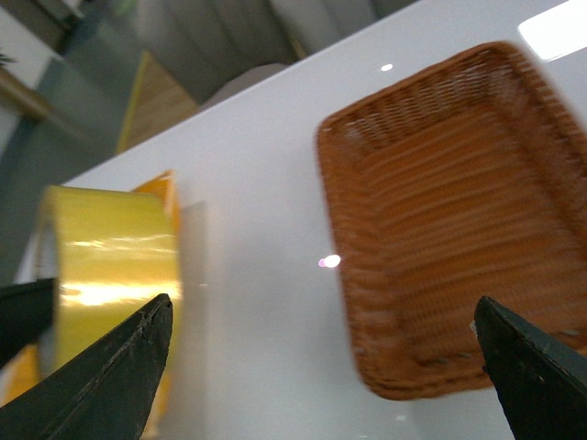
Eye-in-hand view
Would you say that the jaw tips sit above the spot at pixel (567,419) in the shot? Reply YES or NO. YES
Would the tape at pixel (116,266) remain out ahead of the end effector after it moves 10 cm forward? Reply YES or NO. NO
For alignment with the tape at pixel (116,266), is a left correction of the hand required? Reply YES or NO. YES
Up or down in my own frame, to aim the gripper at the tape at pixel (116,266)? Down
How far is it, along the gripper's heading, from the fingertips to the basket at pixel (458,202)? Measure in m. Around 0.284 m
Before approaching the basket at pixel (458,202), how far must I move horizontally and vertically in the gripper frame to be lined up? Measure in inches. 6.8 in right, then 4.3 in down
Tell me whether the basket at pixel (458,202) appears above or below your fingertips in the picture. Above
